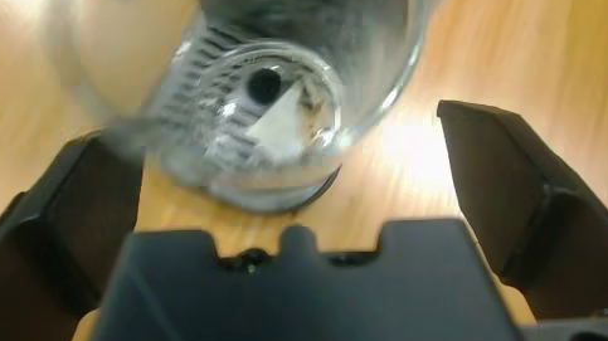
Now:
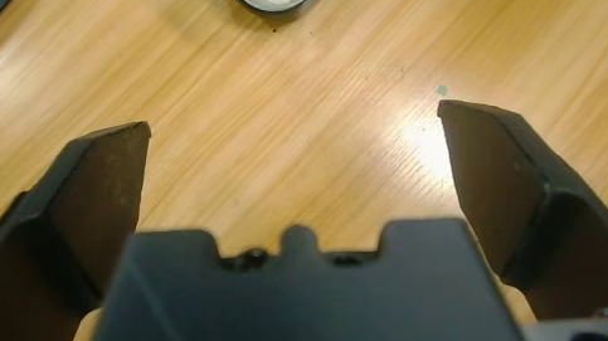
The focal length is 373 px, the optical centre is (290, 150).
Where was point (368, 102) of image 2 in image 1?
hidden
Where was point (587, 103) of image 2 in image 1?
out of view
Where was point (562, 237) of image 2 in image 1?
on the gripper
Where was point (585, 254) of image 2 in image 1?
on the gripper
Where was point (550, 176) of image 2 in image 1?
on the gripper
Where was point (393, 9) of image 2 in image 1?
hidden
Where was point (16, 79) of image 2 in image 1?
out of view
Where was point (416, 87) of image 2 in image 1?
hidden
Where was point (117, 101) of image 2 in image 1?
out of view
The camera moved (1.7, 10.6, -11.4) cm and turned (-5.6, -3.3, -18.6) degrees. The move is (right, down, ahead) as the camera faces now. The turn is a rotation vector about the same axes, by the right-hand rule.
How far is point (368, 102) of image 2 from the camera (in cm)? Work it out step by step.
Match in image 1: hidden, so can't triangulate
Estimated depth ≈ 27.9 cm
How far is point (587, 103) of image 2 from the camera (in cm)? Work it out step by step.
Match in image 1: out of view, so can't triangulate
Estimated depth ≈ 27.7 cm
